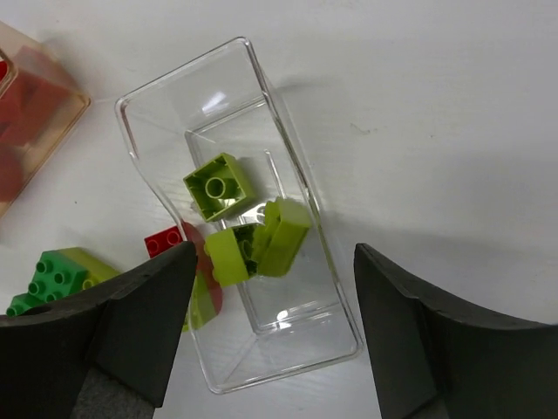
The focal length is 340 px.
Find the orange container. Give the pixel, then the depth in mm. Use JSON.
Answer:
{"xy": [35, 97], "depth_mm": 224}

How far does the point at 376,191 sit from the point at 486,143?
2.71 inches

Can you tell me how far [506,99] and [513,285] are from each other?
0.11 metres

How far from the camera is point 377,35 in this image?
211mm

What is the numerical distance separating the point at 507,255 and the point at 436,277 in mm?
41

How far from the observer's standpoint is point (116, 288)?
0.09 m

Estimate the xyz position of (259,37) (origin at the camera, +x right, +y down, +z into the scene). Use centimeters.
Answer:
(-1.8, -11.4, 22.8)

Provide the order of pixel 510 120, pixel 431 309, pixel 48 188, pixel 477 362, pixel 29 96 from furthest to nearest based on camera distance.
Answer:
pixel 48 188 > pixel 29 96 > pixel 510 120 > pixel 431 309 > pixel 477 362

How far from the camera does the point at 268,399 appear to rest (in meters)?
0.23

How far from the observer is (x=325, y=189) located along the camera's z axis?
219 mm

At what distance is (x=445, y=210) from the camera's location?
20.3cm

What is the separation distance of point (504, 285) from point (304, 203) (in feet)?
0.41

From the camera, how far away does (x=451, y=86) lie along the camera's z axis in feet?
0.66

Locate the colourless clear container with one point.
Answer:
(301, 335)

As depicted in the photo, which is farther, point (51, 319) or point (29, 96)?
point (29, 96)

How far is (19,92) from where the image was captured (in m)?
0.21

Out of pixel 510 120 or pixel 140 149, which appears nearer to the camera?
pixel 510 120

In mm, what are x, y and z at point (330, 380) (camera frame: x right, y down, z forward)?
(28, 111, 218)

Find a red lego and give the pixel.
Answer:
(164, 242)

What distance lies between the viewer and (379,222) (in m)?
0.21
